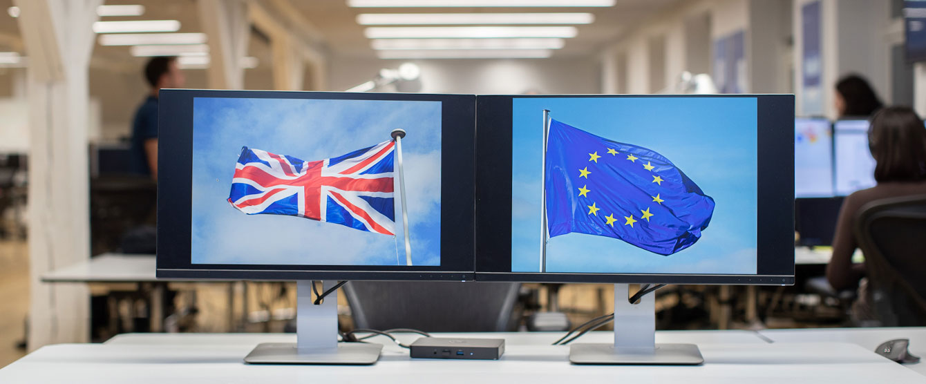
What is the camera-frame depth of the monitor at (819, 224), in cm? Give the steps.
Edge pixels: (819, 197), (819, 245)
Actual size parallel to the image plane ≈ 20.1 cm
Size in pixels = 245 - 197 = 48 px
Focal length ≈ 760 px
Distance = focal length * actual size / size in pixels = 760 * 20.1 / 48 = 318.3 cm
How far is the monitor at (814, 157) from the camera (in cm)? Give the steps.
Edge pixels: (813, 117), (814, 197)
Actual size parallel to the image plane ≈ 32.2 cm
Size in pixels = sqrt((814 - 813)^2 + (197 - 117)^2) = 80 px
Distance = focal length * actual size / size in pixels = 760 * 32.2 / 80 = 305.9 cm
